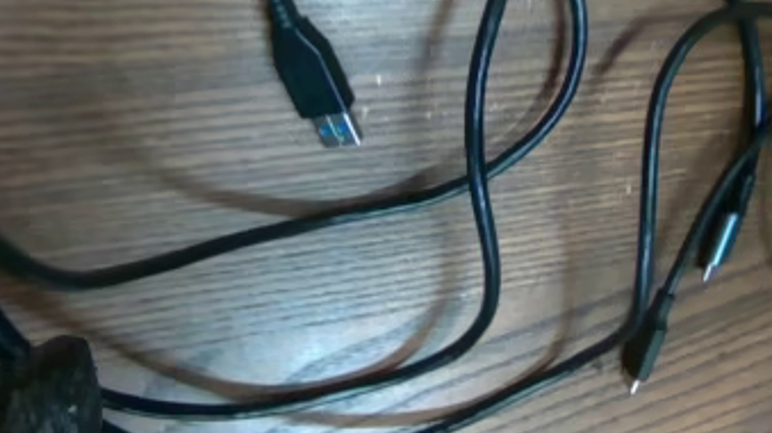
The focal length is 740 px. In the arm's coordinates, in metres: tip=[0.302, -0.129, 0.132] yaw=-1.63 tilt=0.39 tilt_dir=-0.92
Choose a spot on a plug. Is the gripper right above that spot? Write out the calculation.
Plug: pixel (308, 64)
Spot straight below the gripper: (329, 144)
Error right in the picture: about -0.005 m
Error up in the picture: about 0.025 m
Picture right, in the arm's axes = (cos(yaw), sin(yaw)) = (cos(-1.63), sin(-1.63)) = (-0.059, -0.998)
Picture up, in the arm's axes = (-sin(yaw), cos(yaw)) = (0.998, -0.059)
Move = error right * picture right + error up * picture up = -0.005 * (-0.059, -0.998) + 0.025 * (0.998, -0.059) = (0.025, 0.004) m
Goal = tip + move = (0.302, -0.129) + (0.025, 0.004) = (0.327, -0.125) m
Length of the move = sqrt(0.025^2 + 0.004^2) = 0.025 m
Lined up (within 0.02 m)? 0.025 >= 0.02, so no
